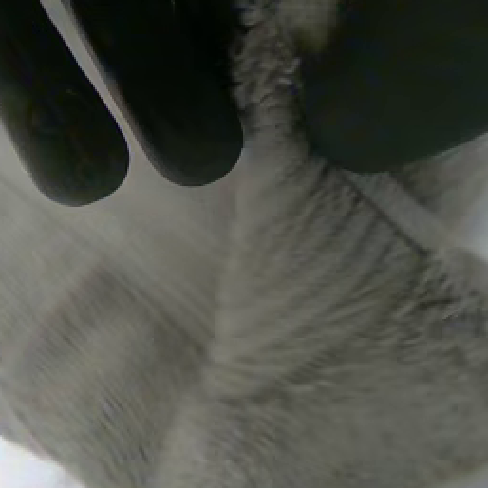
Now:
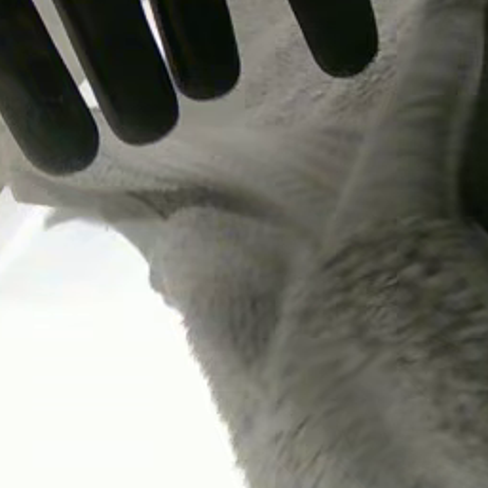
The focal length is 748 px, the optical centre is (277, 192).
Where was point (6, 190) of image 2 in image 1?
out of view
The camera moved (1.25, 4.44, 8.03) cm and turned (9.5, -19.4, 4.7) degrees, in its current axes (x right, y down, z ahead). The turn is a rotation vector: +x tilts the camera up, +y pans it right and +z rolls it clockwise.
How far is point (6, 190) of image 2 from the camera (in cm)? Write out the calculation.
Same point in image 1: out of view, so can't triangulate
Depth by eye ≈ 62.5 cm
